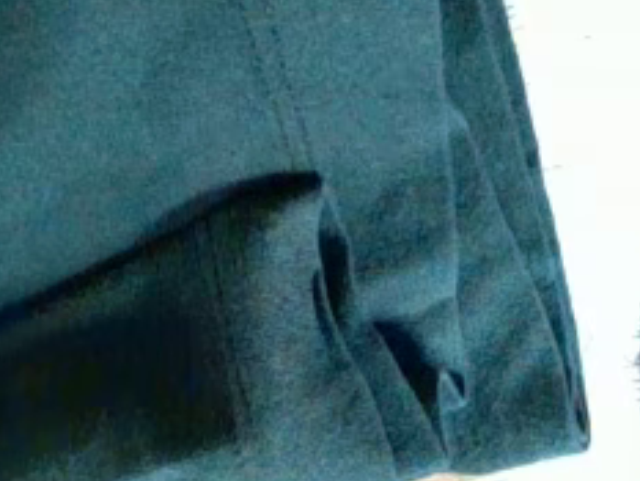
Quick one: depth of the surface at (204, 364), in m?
Somewhere near 0.149 m.

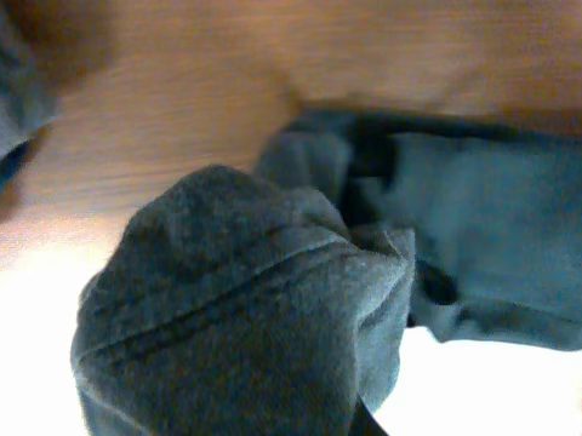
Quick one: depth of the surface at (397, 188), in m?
Somewhere near 0.263 m.

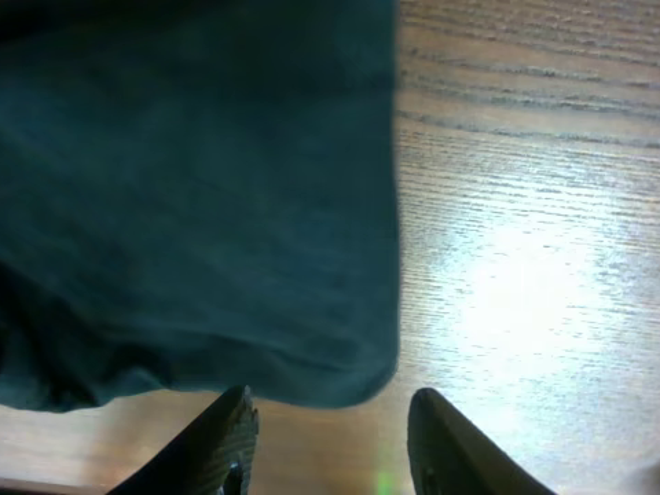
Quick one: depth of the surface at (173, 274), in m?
Somewhere near 0.195 m.

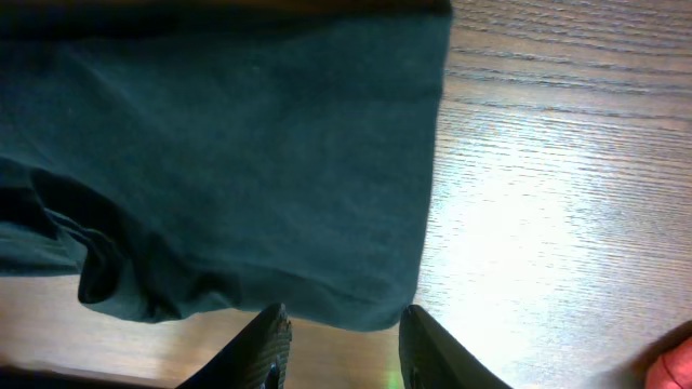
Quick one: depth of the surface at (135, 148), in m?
Somewhere near 0.173 m.

